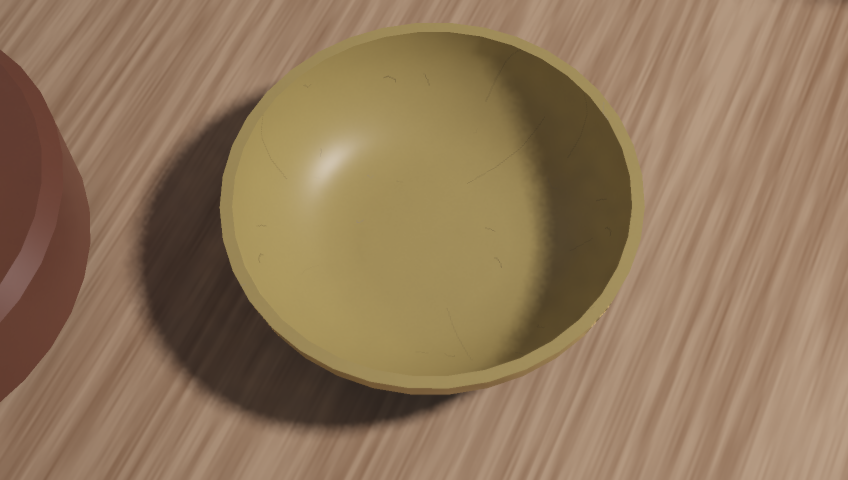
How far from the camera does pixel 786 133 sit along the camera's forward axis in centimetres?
35.6

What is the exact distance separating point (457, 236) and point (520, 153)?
0.095 ft

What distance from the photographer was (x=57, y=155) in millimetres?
320

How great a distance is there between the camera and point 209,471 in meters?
0.314

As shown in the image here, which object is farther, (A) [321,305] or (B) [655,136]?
(B) [655,136]

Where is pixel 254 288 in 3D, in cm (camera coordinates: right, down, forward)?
(-3.9, 1.1, 30.5)

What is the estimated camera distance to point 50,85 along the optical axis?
1.211ft

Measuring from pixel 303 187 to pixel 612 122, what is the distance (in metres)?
0.081

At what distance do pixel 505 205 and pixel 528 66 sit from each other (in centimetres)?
3.6

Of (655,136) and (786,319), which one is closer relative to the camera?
(786,319)

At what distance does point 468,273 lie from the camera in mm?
333

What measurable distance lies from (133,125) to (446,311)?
10.5 centimetres

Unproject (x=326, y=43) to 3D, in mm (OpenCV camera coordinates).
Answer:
(-28, -56, 374)

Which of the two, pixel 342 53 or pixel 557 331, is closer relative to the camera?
pixel 557 331

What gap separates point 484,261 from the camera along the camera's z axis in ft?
1.098

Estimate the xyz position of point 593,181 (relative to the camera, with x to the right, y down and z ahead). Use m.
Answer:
(0.043, -0.015, 0.333)

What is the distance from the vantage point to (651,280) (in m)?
0.335

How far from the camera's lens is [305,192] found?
1.119 feet

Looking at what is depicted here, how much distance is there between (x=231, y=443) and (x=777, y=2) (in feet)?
0.651

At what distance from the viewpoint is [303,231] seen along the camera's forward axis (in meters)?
0.337
